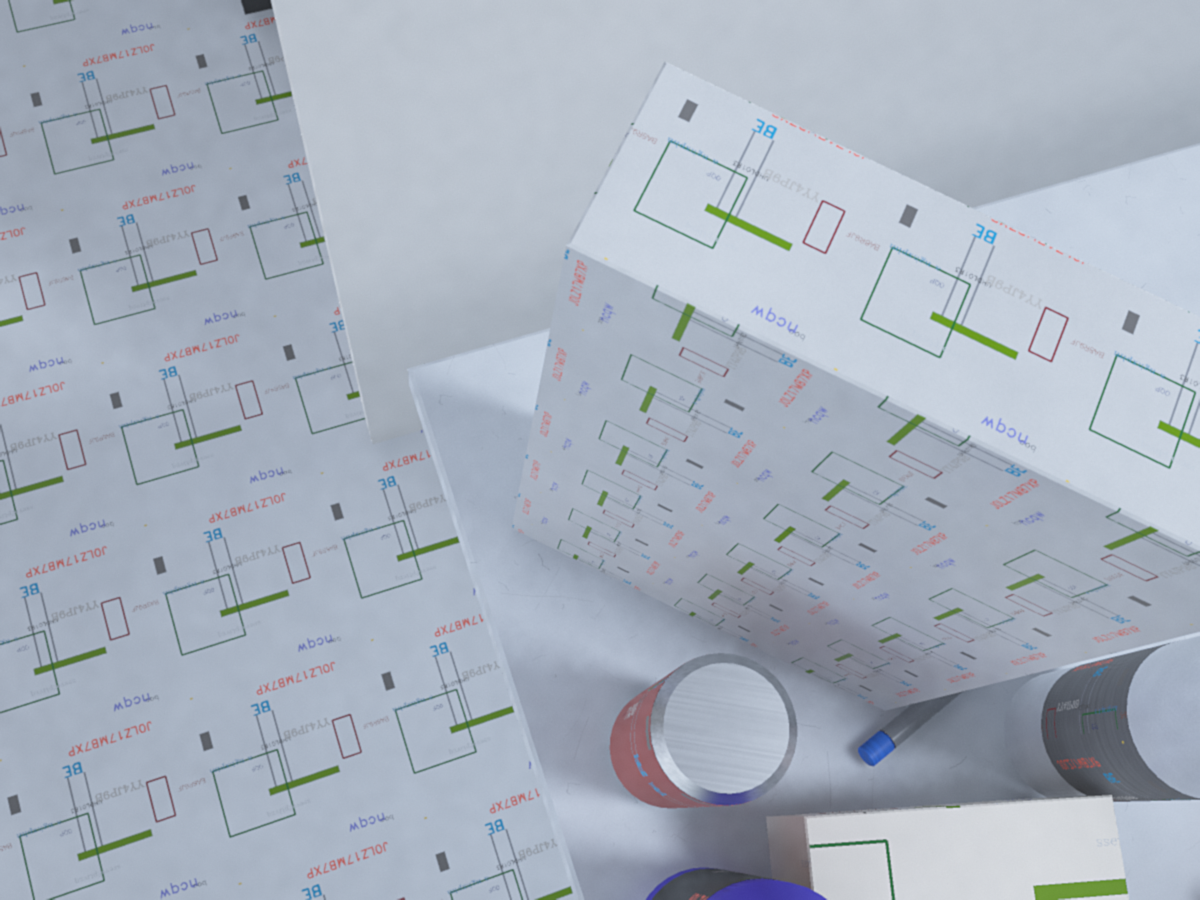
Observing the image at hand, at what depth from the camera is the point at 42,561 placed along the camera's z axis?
125.1 cm

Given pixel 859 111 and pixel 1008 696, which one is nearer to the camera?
pixel 1008 696

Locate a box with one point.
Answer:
[859, 414]

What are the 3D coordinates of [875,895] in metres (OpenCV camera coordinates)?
(0.109, 0.176, 0.507)

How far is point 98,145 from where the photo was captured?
1.376 metres

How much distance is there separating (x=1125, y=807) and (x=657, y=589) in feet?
0.791

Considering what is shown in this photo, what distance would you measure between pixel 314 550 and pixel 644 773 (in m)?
0.846

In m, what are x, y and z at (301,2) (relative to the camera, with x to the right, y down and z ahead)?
(-0.142, -0.213, 0.611)

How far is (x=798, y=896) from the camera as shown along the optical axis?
0.434 meters

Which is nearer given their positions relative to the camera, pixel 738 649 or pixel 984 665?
pixel 984 665

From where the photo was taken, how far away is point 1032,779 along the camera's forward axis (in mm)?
584

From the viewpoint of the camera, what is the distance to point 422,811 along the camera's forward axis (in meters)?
1.225

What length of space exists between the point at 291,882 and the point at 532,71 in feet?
2.654

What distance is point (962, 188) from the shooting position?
1183 mm

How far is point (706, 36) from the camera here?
76.8 centimetres

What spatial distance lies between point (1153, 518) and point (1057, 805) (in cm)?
26.5

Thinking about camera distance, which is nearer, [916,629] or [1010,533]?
[1010,533]

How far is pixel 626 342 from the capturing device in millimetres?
340
